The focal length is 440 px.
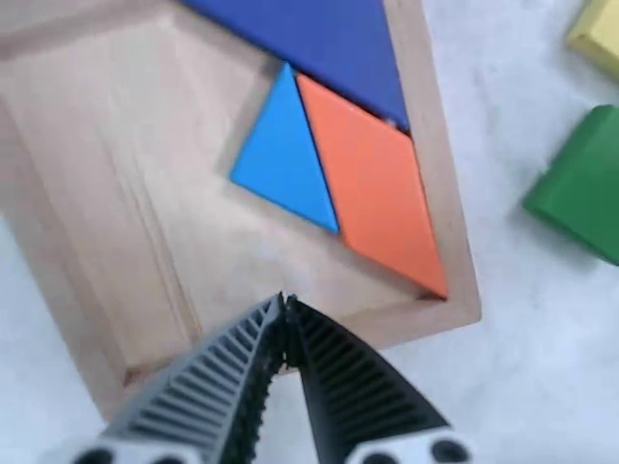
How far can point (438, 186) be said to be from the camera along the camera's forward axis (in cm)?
11.4

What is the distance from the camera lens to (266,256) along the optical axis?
12.4 centimetres

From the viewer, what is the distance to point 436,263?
0.120 metres

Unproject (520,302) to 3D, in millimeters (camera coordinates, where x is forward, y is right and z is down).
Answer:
(129, 65, 22)

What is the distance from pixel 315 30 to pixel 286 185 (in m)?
0.037

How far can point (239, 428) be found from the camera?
87 mm

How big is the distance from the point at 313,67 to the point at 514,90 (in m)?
0.050

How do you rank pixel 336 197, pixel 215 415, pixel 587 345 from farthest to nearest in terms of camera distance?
pixel 587 345, pixel 336 197, pixel 215 415

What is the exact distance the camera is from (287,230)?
0.121 m

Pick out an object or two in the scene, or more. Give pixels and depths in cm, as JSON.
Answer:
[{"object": "light blue triangle", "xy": [285, 155], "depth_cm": 10.9}, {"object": "square wooden tray", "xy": [440, 208], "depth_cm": 11.6}, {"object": "dark blue triangle", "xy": [319, 39], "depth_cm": 10.3}, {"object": "orange parallelogram", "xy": [382, 188], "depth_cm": 11.3}]

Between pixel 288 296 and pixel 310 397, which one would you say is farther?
pixel 288 296

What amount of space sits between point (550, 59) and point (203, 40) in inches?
3.29

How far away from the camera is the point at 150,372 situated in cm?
13.3

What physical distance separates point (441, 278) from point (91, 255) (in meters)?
0.097

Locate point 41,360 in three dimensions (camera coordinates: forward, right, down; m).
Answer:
(0.133, -0.078, 0.040)

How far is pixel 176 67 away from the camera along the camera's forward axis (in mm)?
107

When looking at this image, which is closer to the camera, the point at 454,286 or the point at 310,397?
the point at 310,397

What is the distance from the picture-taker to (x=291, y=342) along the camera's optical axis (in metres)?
0.114
